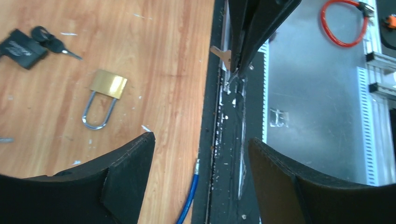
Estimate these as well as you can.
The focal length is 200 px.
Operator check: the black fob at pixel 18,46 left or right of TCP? Left, that's it.
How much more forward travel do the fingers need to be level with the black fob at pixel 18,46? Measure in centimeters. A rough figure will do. I'd say 22 centimeters.
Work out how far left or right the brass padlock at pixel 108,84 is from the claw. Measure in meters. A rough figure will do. Close to 0.18 meters to the left.
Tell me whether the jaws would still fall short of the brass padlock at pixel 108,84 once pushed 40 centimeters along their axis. No
